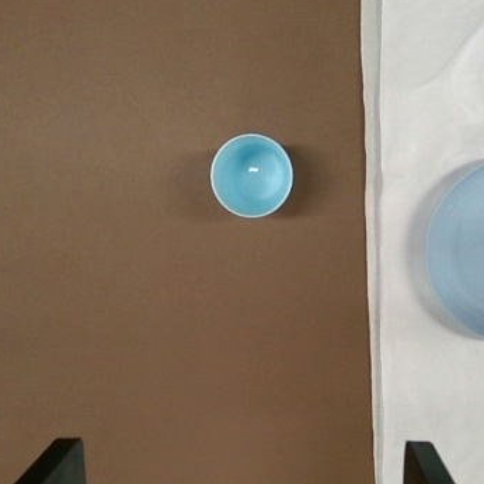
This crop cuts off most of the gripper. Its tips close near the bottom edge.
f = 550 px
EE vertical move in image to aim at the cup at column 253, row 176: up
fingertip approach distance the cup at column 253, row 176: 421 mm
